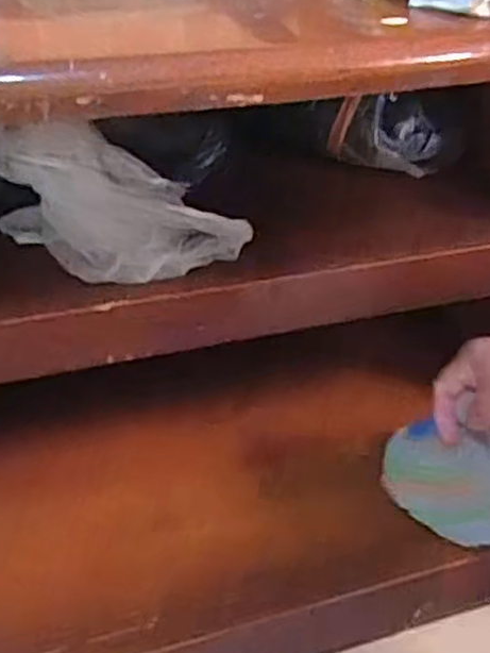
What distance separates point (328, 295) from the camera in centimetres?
58.2

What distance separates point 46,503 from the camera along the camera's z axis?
69.3 centimetres

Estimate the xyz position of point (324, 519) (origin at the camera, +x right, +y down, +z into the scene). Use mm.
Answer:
(71, 156, 666)

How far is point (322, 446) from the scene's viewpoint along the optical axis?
721 millimetres

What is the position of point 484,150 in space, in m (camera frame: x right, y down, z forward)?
(0.222, -0.162, 0.653)

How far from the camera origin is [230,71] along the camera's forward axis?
350 mm

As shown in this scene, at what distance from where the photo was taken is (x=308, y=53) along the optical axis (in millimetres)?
354

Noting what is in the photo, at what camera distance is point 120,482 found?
2.287ft

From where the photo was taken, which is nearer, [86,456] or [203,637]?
[203,637]

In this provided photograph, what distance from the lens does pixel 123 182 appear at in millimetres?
584

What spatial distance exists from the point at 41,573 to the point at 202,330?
231 mm

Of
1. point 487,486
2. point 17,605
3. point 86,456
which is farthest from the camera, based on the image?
point 86,456

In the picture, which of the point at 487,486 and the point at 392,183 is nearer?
the point at 487,486

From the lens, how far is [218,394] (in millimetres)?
766

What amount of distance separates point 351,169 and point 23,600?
436mm

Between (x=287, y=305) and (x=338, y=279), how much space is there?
0.145 feet

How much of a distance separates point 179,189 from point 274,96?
274mm

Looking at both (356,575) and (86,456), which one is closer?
(356,575)

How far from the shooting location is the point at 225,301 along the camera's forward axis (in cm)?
57.5

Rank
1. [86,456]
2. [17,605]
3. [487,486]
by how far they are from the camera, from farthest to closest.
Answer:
[86,456]
[17,605]
[487,486]

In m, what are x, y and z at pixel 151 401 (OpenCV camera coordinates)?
(-0.084, 0.065, 0.758)

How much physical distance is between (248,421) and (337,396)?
9.1 cm

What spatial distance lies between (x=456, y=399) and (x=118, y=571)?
29.7cm
